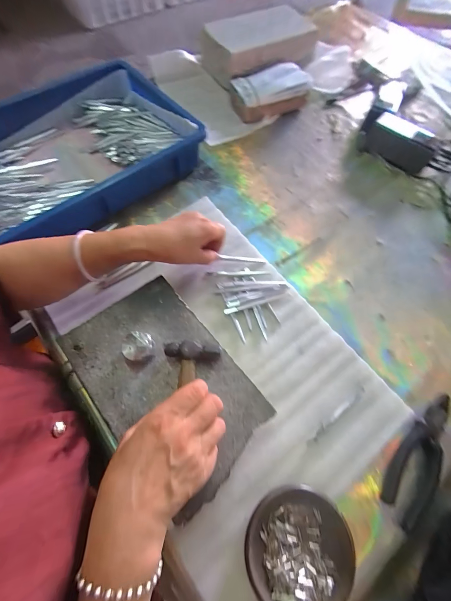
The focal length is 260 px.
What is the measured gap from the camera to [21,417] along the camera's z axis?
22.1 cm

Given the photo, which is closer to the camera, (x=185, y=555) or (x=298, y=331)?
(x=185, y=555)

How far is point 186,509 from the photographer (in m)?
0.258

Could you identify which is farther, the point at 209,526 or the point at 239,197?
the point at 239,197

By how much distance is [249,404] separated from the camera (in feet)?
0.971

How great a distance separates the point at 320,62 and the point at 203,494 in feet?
2.894

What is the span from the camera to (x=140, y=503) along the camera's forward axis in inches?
7.89

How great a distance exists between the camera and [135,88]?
0.546m

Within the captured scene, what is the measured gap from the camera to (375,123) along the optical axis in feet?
1.696

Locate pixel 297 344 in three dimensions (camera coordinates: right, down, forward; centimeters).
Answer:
(10.5, 6.4, 38.2)

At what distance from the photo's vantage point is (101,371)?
0.309 m

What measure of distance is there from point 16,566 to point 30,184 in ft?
1.767

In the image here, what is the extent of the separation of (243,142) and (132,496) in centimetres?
60.6

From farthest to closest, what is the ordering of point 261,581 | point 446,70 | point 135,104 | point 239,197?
1. point 446,70
2. point 135,104
3. point 239,197
4. point 261,581

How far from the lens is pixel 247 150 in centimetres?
54.5

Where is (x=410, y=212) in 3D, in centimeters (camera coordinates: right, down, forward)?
(35.0, -16.7, 49.9)

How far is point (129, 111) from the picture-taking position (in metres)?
0.555

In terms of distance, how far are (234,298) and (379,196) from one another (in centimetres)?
36.7

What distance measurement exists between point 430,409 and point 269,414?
22.8 cm

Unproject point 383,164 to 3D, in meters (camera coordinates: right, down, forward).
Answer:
(0.325, -0.281, 0.543)

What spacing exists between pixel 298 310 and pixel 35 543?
0.358m

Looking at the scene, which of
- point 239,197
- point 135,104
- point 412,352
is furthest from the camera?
point 135,104

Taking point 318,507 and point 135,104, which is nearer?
point 318,507
